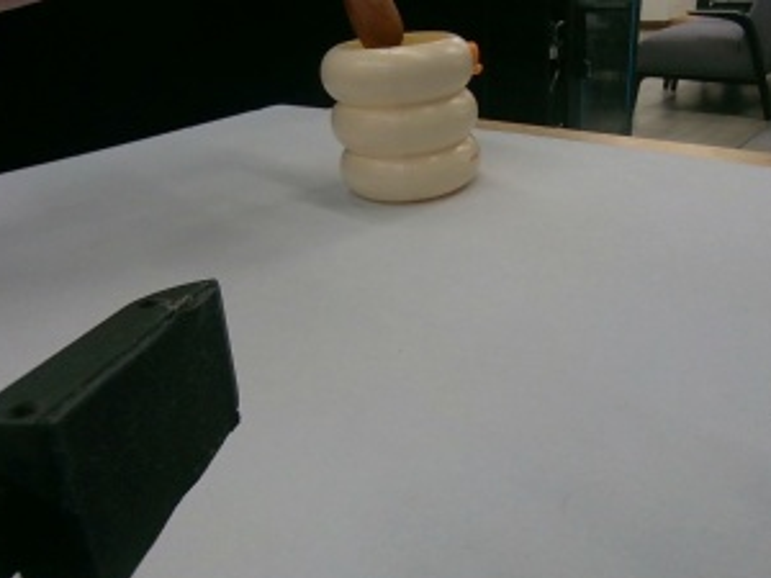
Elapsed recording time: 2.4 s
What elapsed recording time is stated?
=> The stated elapsed recording time is 2.4 s.
When you look at this photo, can you tell me which of the two, the holder at 407,122 or the bare worktop at 569,319, is positioned farther away from the camera that took it? Answer in JSON.
=> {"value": "holder"}
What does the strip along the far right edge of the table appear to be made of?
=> Wood, apparently.
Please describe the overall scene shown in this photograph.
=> A cream-coloured container shaped like stacked rings stands on a pale, otherwise mostly empty surface, with a brown object protruding from its top. A dark gripper finger extends into view at the lower left. The background is largely dark, with part of a chair visible at the upper right.
I'm curious how wide the holder at 407,122 is. In m, please. Roughly is fine. Answer in JSON.
=> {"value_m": 0.10}
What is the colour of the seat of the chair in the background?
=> Grey.
